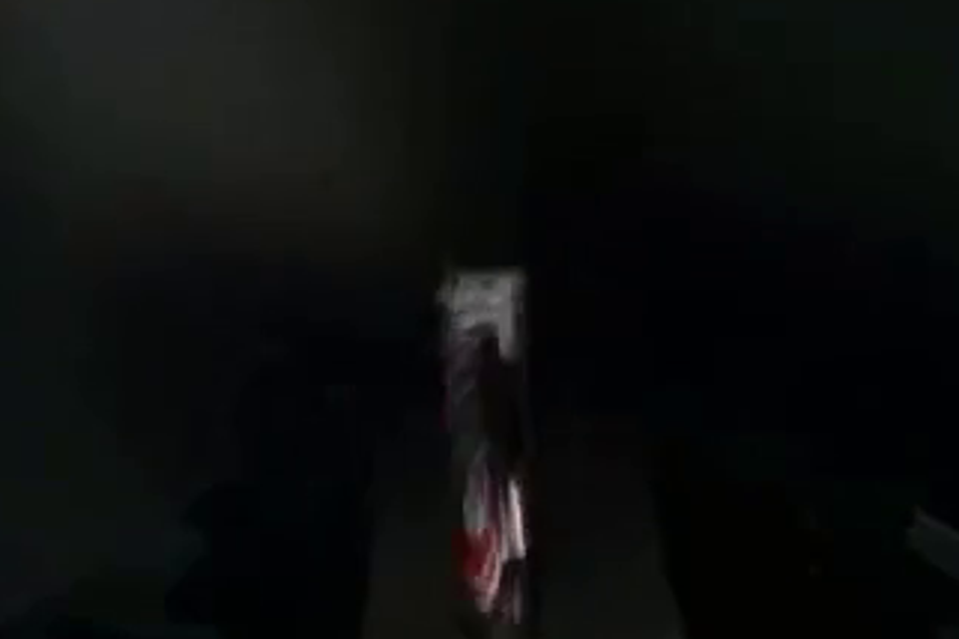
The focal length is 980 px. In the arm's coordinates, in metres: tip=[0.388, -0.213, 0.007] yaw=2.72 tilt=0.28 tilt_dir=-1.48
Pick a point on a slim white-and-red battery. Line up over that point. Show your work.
Slim white-and-red battery: pixel (482, 449)
Going straight down, the gripper lands at: (509, 410)
Gap right in the image ≈ -0.003 m
Gap up in the image ≈ -0.006 m
Image right, in the arm's axes = (cos(yaw), sin(yaw)) = (cos(2.72), sin(2.72)) = (-0.912, 0.409)
Image up, in the arm's axes = (-sin(yaw), cos(yaw)) = (-0.409, -0.912)
Move = gap right * image right + gap up * image up = -0.003 * (-0.912, 0.409) + (-0.006) * (-0.409, -0.912) = (0.005, 0.004) m
New position = tip + move = (0.388, -0.213) + (0.005, 0.004) = (0.393, -0.209) m
Distance to move = sqrt(0.005^2 + 0.004^2) = 0.006 m
Lined up before the move (within 0.02 m)? 0.006 < 0.02, so yes
